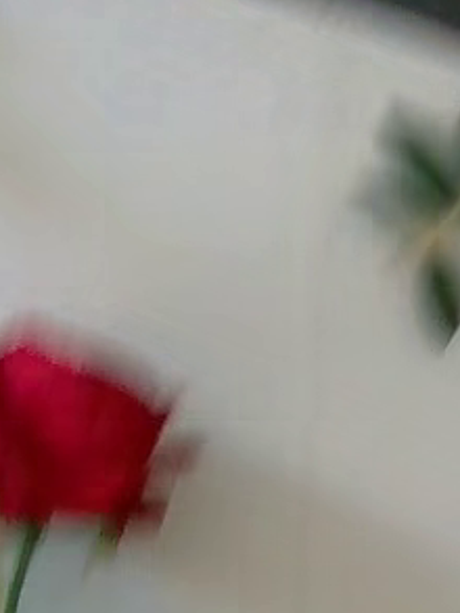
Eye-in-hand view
The range from the camera to the spot at (385,74) is 43.4 centimeters.
The camera sees the spot at (312,551) at a depth of 36.6 centimeters.
The depth of the spot at (348,369) is 39.1 centimeters.
The spot at (406,302) sits 41.0 centimeters from the camera.
